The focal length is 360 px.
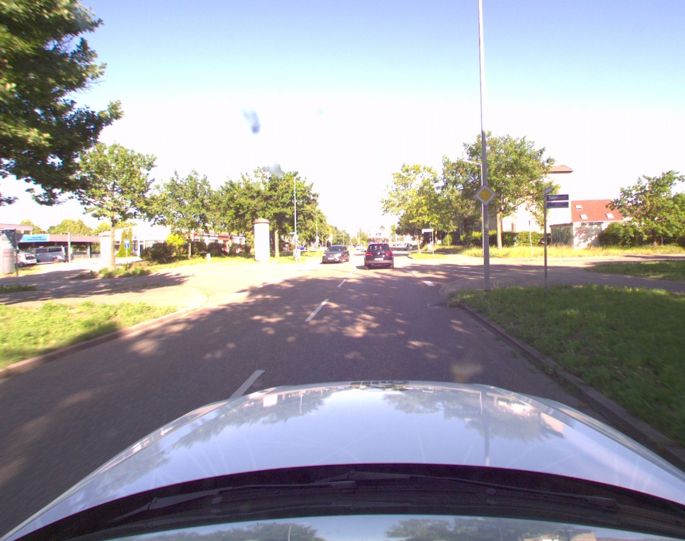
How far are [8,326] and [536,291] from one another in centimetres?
1160

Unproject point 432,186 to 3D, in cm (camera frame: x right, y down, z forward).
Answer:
(995, -907, 3824)

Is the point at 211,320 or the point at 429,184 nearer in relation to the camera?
the point at 211,320

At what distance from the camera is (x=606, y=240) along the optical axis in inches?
1310

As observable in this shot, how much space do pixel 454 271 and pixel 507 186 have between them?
621 inches

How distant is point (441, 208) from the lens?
39362 millimetres

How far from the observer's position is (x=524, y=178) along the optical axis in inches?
1140

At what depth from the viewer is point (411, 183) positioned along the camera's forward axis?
3962cm

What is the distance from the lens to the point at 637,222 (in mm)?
28476

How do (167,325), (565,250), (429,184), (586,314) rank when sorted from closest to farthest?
1. (586,314)
2. (167,325)
3. (565,250)
4. (429,184)

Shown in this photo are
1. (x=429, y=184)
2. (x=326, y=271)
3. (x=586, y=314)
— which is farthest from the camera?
(x=429, y=184)

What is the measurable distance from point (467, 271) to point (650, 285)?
8.64 meters

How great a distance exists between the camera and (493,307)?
7.20 meters

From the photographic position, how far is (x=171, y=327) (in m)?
8.03

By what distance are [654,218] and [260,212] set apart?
37091mm

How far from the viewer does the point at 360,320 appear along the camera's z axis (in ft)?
24.5

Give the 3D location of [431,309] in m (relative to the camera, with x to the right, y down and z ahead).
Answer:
(2.14, 0.92, 8.52)

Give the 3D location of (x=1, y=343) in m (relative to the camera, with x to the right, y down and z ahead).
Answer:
(-5.60, 1.16, 6.66)

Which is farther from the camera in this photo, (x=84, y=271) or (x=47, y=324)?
(x=84, y=271)

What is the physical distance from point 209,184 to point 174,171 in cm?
353

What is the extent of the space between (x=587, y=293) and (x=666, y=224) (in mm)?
28675

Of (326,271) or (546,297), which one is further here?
(326,271)

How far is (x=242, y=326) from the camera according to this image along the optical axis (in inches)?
298
